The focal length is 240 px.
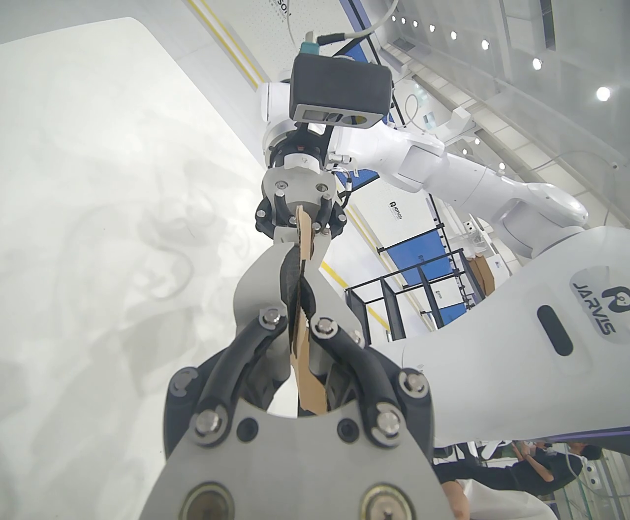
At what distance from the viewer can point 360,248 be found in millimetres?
3386

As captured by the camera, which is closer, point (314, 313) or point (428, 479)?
point (428, 479)

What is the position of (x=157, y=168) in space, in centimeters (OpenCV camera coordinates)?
(-21.4, -14.4, 34.3)

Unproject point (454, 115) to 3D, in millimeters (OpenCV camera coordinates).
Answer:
(3111, -3025, 4573)

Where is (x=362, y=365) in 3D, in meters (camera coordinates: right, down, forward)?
(0.020, 0.032, 0.075)

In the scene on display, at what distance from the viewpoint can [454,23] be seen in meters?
3.976

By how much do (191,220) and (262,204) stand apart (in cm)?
20.2

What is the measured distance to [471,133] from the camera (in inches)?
184.16

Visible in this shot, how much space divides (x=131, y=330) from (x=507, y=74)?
6089mm

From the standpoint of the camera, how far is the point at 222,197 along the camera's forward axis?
0.449m

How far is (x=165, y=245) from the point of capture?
312 mm

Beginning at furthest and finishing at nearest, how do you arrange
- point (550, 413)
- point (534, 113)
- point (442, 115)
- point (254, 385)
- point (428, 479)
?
1. point (442, 115)
2. point (534, 113)
3. point (550, 413)
4. point (254, 385)
5. point (428, 479)

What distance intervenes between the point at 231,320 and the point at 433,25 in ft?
22.724

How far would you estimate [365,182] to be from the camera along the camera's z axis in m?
3.314

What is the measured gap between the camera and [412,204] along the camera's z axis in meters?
3.492

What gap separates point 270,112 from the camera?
0.887 feet

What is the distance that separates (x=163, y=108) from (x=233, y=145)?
0.566ft

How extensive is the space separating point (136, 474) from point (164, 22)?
248.7cm

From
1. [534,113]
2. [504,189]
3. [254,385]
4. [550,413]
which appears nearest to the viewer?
[254,385]

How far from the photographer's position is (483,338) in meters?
0.383

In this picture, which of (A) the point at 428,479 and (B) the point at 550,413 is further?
(B) the point at 550,413

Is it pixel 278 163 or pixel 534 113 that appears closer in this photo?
pixel 278 163

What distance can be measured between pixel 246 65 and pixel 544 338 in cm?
316.8
